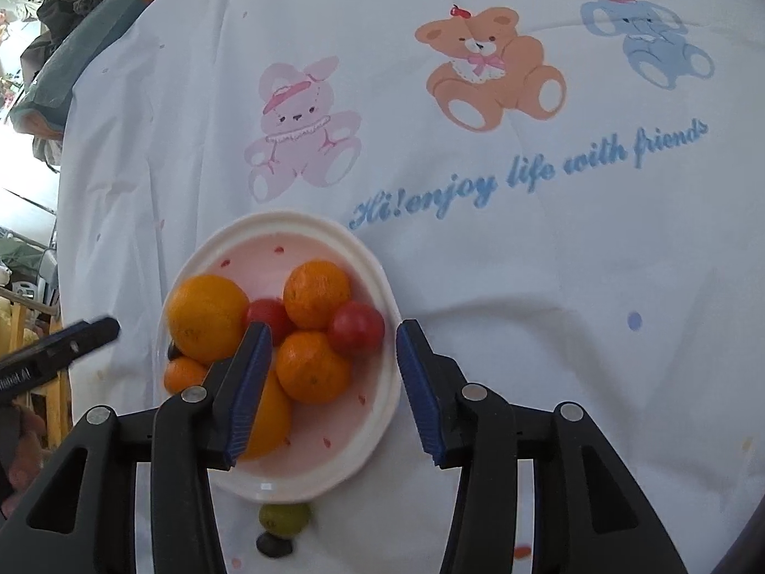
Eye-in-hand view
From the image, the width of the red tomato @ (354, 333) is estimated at 3 centimeters.
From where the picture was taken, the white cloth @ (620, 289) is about 13 centimeters away.
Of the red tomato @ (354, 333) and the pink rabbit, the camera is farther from the pink rabbit.
